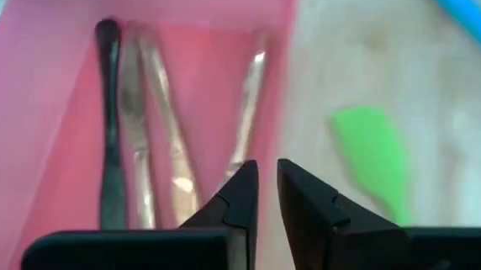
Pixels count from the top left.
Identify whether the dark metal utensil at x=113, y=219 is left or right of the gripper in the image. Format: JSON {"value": "left"}
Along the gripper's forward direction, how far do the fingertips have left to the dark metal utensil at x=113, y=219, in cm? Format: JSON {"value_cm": 6.3}
